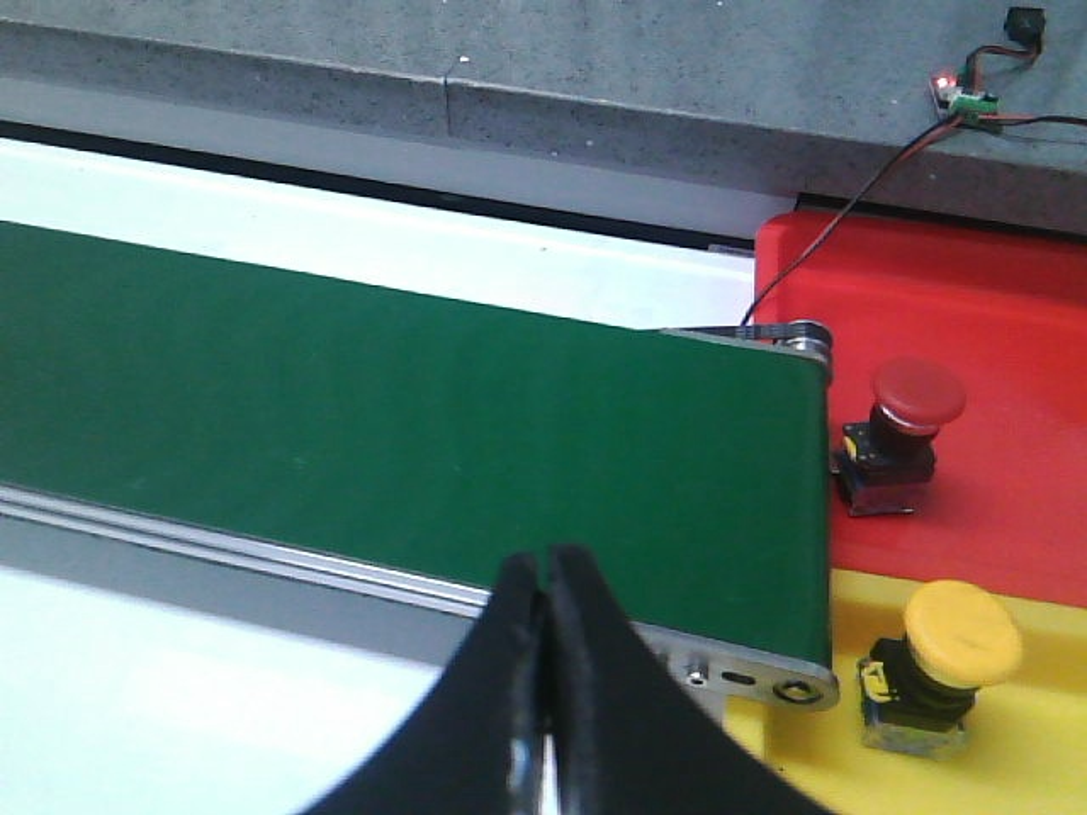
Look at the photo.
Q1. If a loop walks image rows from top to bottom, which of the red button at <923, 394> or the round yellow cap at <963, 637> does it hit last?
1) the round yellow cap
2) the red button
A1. 1) the round yellow cap

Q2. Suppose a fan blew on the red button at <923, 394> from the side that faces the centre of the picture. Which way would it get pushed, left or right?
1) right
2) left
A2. 1) right

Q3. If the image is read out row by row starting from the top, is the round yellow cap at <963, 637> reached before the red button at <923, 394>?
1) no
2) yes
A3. 1) no

